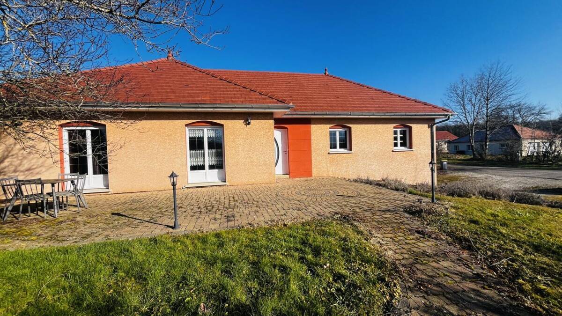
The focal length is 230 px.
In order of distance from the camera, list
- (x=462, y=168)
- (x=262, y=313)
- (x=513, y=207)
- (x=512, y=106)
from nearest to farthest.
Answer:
1. (x=262, y=313)
2. (x=513, y=207)
3. (x=462, y=168)
4. (x=512, y=106)

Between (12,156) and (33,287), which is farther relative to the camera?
(12,156)

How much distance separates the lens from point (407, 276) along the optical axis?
283cm

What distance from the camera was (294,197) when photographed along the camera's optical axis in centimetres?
705

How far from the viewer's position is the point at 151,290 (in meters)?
2.57

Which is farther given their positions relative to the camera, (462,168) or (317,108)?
(462,168)

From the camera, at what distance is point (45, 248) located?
370 cm

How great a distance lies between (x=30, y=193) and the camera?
7.77 meters

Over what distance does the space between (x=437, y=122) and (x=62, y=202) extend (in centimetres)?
1637

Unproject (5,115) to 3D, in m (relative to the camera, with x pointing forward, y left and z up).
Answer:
(4.09, 4.84, 0.75)

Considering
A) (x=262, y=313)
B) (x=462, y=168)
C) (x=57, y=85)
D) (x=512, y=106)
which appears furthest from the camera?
(x=512, y=106)

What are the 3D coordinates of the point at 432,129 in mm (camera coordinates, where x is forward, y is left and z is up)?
(12477, -8106, 1508)

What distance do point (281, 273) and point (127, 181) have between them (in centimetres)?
787

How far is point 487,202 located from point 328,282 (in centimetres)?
619

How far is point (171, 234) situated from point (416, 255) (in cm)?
401

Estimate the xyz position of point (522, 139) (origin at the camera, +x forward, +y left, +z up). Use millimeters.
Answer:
(30188, -31350, 2433)

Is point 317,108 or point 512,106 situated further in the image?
point 512,106

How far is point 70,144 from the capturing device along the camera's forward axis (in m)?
8.14

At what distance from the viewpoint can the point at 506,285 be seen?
273 centimetres

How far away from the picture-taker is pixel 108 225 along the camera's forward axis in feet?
16.0

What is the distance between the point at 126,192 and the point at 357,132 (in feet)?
34.1

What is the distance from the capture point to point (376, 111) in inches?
459

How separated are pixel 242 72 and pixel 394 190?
34.8 ft
